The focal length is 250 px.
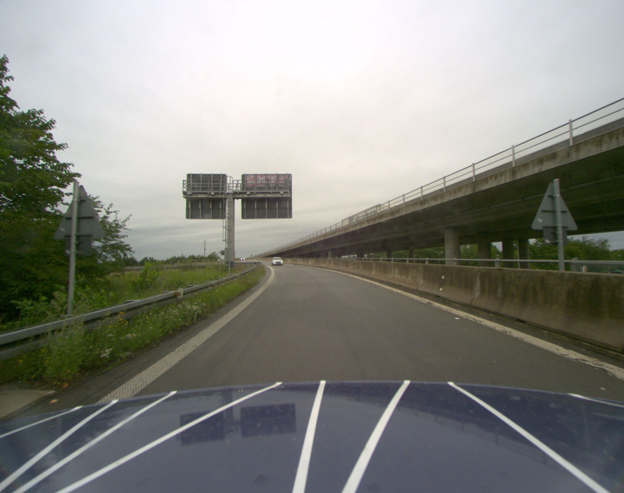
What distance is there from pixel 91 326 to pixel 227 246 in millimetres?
18971

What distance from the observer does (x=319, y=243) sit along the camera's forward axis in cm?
5018

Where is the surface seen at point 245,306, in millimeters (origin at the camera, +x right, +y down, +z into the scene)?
(-2313, 2116, 8818)

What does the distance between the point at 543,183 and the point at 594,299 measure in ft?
40.1

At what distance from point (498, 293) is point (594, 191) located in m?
12.2

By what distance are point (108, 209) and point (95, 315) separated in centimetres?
331

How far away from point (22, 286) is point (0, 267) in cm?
59

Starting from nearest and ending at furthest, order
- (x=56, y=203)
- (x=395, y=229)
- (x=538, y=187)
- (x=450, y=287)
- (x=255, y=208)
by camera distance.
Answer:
(x=450, y=287)
(x=56, y=203)
(x=538, y=187)
(x=255, y=208)
(x=395, y=229)

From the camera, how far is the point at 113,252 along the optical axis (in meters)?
7.35

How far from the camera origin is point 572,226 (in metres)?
5.11

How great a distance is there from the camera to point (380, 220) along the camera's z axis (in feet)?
80.2

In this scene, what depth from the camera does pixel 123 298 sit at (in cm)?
886

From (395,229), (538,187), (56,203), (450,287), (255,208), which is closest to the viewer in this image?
(450,287)

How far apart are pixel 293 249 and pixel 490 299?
69200mm

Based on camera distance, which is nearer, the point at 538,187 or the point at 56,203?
the point at 56,203

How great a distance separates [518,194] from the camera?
45.7 ft

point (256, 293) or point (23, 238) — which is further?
point (256, 293)

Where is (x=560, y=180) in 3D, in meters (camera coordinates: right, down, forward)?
(12.12, -3.20, 11.68)

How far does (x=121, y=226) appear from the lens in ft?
24.8

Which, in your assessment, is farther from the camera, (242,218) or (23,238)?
(242,218)

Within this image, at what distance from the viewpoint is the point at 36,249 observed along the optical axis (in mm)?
5610

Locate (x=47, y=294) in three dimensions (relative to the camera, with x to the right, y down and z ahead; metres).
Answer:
(-5.93, 1.08, 5.87)

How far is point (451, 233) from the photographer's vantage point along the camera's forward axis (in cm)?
2085
